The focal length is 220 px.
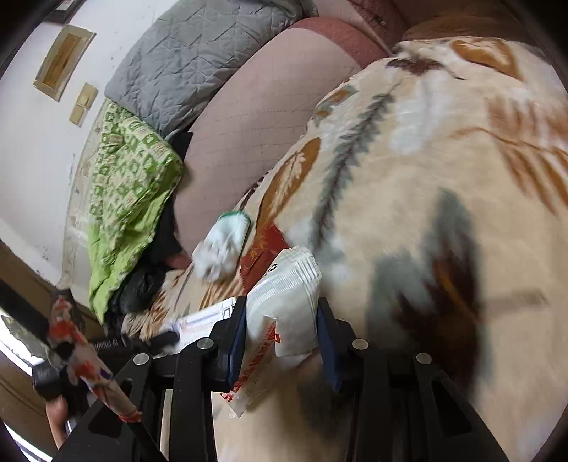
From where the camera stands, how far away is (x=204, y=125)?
0.416 metres

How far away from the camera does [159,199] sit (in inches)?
17.35

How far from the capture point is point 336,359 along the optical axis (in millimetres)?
70

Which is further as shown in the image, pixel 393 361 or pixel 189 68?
pixel 189 68

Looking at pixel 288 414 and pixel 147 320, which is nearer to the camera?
pixel 288 414

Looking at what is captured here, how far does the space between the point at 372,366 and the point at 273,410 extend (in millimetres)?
105

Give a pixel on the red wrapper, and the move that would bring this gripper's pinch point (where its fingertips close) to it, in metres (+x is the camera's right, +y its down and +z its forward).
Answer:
(266, 248), offset (-0.014, -0.034, 0.069)

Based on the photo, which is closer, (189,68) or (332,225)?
(332,225)

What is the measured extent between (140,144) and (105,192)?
0.338 m

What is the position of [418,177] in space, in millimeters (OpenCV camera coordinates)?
(95, -47, 122)

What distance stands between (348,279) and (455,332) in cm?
8.0

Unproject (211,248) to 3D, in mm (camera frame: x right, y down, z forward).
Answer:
(-86, 3, 260)

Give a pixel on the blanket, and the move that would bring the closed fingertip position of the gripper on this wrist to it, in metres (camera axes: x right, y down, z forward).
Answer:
[426, 213], offset (0.087, -0.056, -0.020)

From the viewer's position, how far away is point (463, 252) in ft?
0.269

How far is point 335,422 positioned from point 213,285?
0.825 ft

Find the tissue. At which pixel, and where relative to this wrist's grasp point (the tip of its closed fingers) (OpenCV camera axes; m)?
(289, 308), offset (0.003, -0.007, -0.028)

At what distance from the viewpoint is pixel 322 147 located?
263mm

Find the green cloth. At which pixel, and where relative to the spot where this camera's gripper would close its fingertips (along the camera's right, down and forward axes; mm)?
(128, 198), offset (-365, -149, 292)

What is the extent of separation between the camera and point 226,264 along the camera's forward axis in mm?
252

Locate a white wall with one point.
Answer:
(32, 141)

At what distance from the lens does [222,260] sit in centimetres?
25.0

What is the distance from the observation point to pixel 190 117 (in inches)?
17.28
